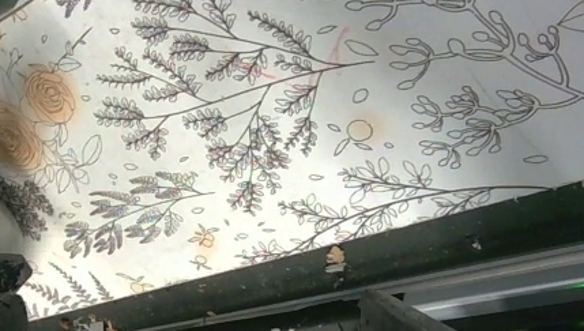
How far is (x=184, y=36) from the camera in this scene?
225 millimetres

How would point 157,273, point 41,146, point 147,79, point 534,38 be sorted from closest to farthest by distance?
point 534,38 → point 147,79 → point 41,146 → point 157,273

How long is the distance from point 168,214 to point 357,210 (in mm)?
91

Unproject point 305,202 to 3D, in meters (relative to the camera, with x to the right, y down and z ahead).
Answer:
(0.005, 0.016, 0.250)

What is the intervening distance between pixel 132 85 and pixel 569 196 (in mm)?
171

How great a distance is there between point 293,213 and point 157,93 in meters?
0.076

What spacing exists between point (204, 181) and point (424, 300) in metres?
0.109

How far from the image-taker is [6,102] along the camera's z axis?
0.268m

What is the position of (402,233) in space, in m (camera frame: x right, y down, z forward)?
(0.046, 0.030, 0.261)

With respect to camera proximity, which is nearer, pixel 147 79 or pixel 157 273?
pixel 147 79

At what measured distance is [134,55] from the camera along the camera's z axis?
235mm

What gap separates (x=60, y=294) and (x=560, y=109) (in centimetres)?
27.9

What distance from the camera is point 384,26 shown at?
20.4 centimetres

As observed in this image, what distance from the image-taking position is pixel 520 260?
0.248 meters

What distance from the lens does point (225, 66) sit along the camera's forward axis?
0.744 ft

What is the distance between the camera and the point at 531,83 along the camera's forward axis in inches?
7.94

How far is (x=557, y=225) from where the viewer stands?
241 millimetres

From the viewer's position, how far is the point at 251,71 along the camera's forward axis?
8.88 inches

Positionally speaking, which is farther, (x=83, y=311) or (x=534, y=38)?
(x=83, y=311)

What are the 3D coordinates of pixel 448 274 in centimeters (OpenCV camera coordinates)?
(6.7, 4.8, 26.6)

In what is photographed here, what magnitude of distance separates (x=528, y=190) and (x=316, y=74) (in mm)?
84

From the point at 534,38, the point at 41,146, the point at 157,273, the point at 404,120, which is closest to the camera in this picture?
the point at 534,38
